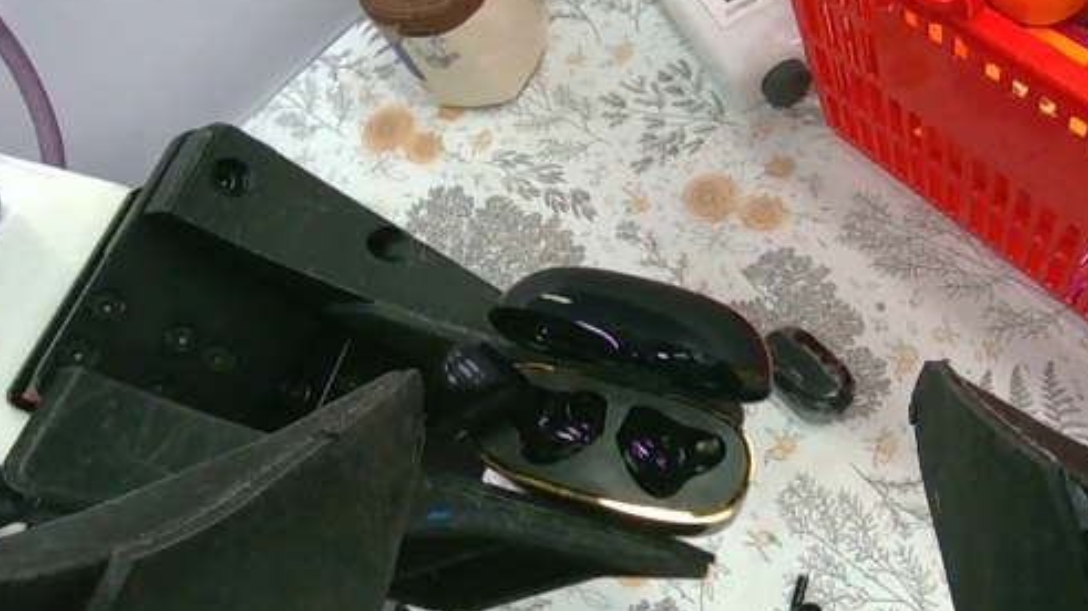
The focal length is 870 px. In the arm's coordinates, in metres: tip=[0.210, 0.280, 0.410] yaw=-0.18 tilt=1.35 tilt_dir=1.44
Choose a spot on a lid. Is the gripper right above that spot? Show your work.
Lid: pixel (648, 335)
Spot straight below the gripper: (684, 414)
Gap right in the image ≈ -0.004 m
Gap up in the image ≈ 0.010 m
Image right, in the arm's axes = (cos(yaw), sin(yaw)) = (cos(-0.18), sin(-0.18)) = (0.984, -0.179)
Image up, in the arm's axes = (-sin(yaw), cos(yaw)) = (0.179, 0.984)
Move = gap right × image right + gap up × image up = -0.004 × (0.984, -0.179) + 0.010 × (0.179, 0.984) = (-0.002, 0.011) m
Goal = tip + move = (0.210, 0.280) + (-0.002, 0.011) = (0.208, 0.291) m
Length of the move = √((-0.002)² + 0.011²) = 0.011 m
Lined up (within 0.02 m)? 0.011 < 0.02, so yes
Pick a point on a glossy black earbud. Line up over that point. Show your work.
Glossy black earbud: pixel (663, 454)
Spot straight below the gripper: (684, 414)
Gap right in the image ≈ -0.004 m
Gap up in the image ≈ -0.008 m
Image right, in the arm's axes = (cos(yaw), sin(yaw)) = (cos(-0.18), sin(-0.18)) = (0.984, -0.179)
Image up, in the arm's axes = (-sin(yaw), cos(yaw)) = (0.179, 0.984)
Move = gap right × image right + gap up × image up = -0.004 × (0.984, -0.179) + (-0.008) × (0.179, 0.984) = (-0.005, -0.007) m
Goal = tip + move = (0.210, 0.280) + (-0.005, -0.007) = (0.205, 0.273) m
Length of the move = √((-0.005)² + (-0.007)²) = 0.009 m
Lined up to begin with (within 0.02 m)? 0.009 < 0.02, so yes
